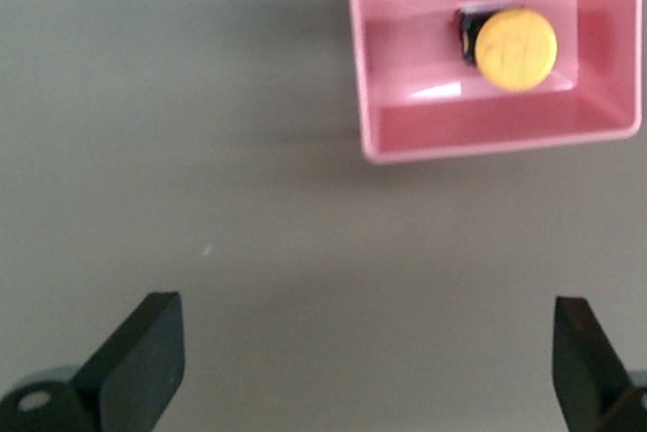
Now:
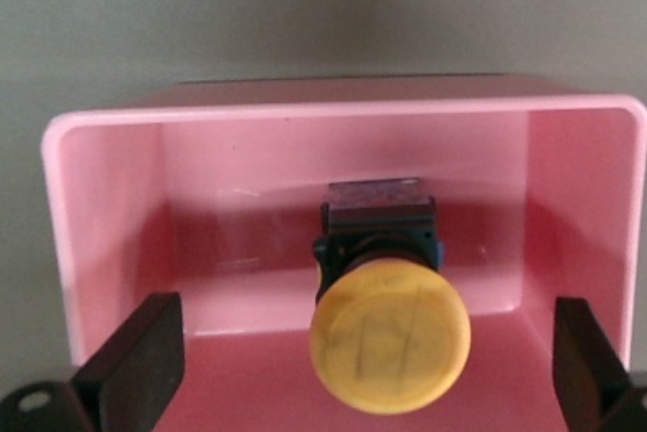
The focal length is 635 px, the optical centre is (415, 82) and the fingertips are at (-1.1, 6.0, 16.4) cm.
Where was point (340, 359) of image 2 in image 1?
[493, 57]
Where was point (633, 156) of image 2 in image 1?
out of view
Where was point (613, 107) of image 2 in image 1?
out of view
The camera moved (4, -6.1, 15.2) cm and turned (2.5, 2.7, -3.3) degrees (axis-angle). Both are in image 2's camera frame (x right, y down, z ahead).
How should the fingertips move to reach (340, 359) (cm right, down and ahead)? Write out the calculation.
Match in image 1: (493, 57)
Lens distortion: small
Without the rotation = (493, 57) rotated by (-2.5, -2.7, 3.3) degrees = (463, 88)
Parallax in y = 88 − 359 = -271 px
Pixels from centre = 88 − 82 = 6 px
Depth = (focal length × move down − pixels from centre × move ahead) / parallax = (635 × (-6.1) − 6 × 15.2) / (-271) = (-3873.5 − 91.2) / (-271) = -3964.7 / (-271) = 14.6 cm
Right of the camera = (x − centre x) × depth / focal length = (340 − 415) × 14.6 / 635 = -1.7 cm
Down from the camera = (y − centre y) × depth / focal length = (359 − 82) × 14.6 / 635 = 6.4 cm
From the fingertips = (right, down, depth) − fingertips = (-1.7, 6.4, 14.6) − (-1.1, 6.0, 16.4) = (-0.6, 0.4, -1.8) cm
Between the fingers? yes
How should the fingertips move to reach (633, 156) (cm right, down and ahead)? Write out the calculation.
Match in image 1: out of view, so can't triangulate
Estimated depth ≈ 16.5 cm
Right of the camera = (x − centre x) × depth / focal length = (633 − 415) × 16.5 / 635 = 5.7 cm
Down from the camera = (y − centre y) × depth / focal length = (156 − 82) × 16.5 / 635 = 1.9 cm
From the fingertips = (right, down, depth) − fingertips = (5.7, 1.9, 16.5) − (-1.1, 6.0, 16.4) = (6.8, -4.1, 0.1) cm
Between the fingers? no
